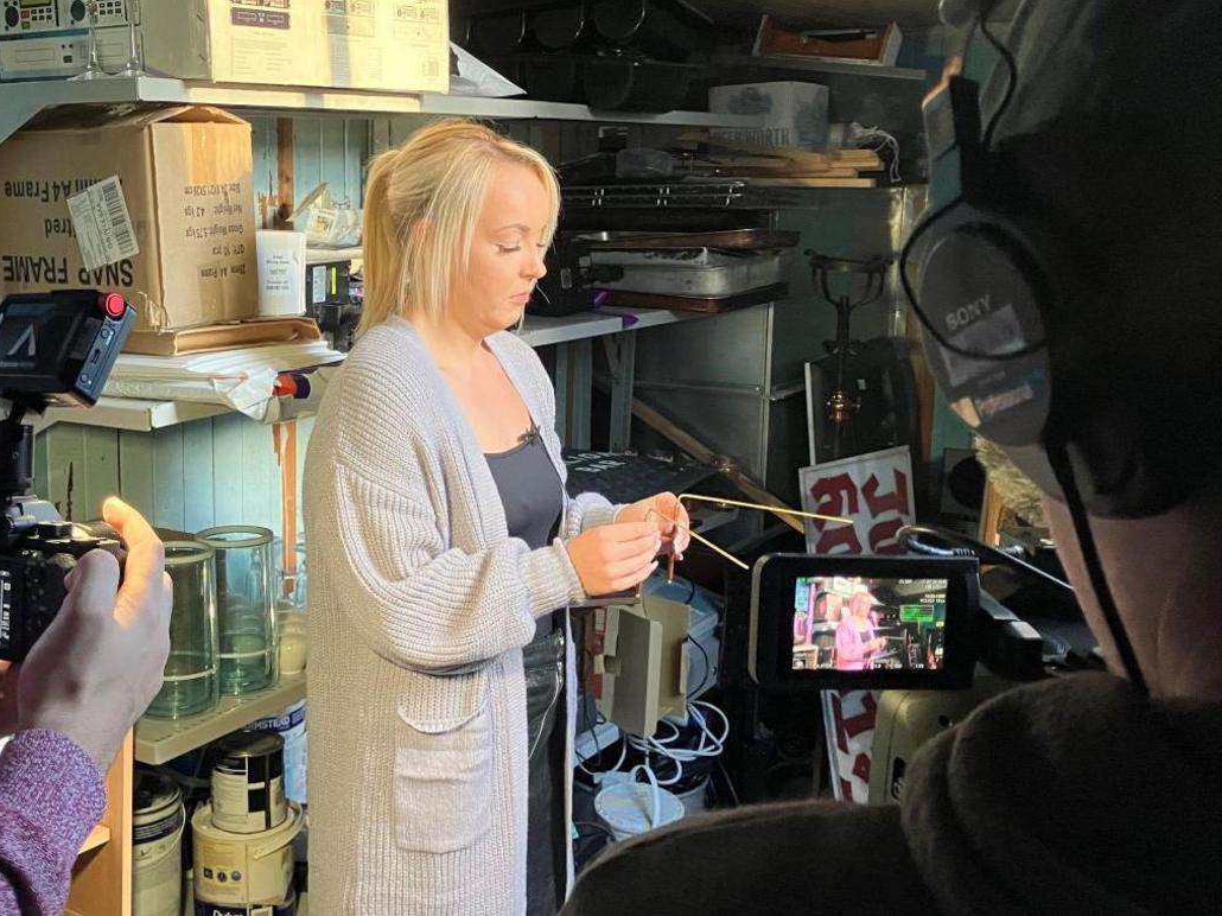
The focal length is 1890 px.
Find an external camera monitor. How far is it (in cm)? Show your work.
Pixel: (863, 621)
Edges: (752, 621), (973, 623)
Size in pixels = √((973 - 752)² + (623 - 621)²) = 221 px
Actual size ≈ 10.3 cm
Distance = focal length × actual size / size in pixels = 1890 × 10.3 / 221 = 88.1 cm
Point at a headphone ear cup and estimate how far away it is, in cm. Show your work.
Pixel: (984, 323)
Edges: (952, 204), (1017, 443)
Size in pixels = √((1017 - 952)² + (443 - 204)²) = 248 px
Actual size ≈ 8.7 cm
Distance = focal length × actual size / size in pixels = 1890 × 8.7 / 248 = 66.3 cm
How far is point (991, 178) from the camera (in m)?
0.655
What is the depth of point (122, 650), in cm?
95.6
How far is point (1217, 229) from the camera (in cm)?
61.1
